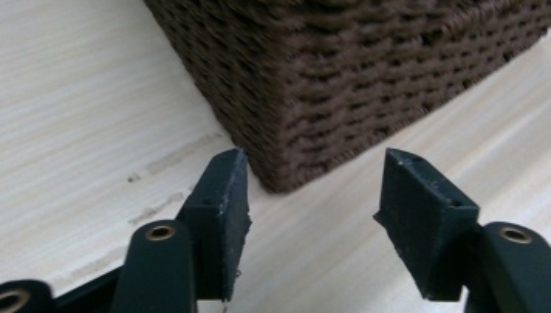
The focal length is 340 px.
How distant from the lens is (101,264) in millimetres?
161

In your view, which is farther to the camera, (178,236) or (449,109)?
(449,109)

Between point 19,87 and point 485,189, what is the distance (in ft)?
0.970

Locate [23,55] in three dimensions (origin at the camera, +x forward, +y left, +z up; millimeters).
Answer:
(240, 177, 71)

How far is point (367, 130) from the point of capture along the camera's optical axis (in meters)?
0.184

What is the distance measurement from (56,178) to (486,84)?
283 mm

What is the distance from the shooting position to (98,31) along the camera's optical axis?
256mm

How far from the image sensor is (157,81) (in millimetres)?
227

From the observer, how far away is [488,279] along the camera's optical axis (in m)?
0.063

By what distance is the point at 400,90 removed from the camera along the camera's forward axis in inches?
6.85

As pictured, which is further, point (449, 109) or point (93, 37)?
point (93, 37)

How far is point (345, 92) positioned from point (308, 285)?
0.091 meters

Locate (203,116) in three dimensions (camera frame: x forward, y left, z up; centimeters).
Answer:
(21.1, 4.5, 2.5)

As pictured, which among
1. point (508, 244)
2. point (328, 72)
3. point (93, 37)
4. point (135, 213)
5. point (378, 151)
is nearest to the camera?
point (508, 244)

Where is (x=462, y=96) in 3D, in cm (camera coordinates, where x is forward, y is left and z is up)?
(22.9, -13.0, 4.2)

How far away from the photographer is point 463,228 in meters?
0.071

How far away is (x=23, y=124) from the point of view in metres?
0.205

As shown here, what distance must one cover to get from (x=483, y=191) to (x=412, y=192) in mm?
134

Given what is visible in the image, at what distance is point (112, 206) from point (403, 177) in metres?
0.149

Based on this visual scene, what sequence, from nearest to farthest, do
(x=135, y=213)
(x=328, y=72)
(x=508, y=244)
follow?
1. (x=508, y=244)
2. (x=328, y=72)
3. (x=135, y=213)

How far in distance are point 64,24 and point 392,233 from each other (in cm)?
28.4

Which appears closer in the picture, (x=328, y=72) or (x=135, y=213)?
(x=328, y=72)

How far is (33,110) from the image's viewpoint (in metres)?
0.211
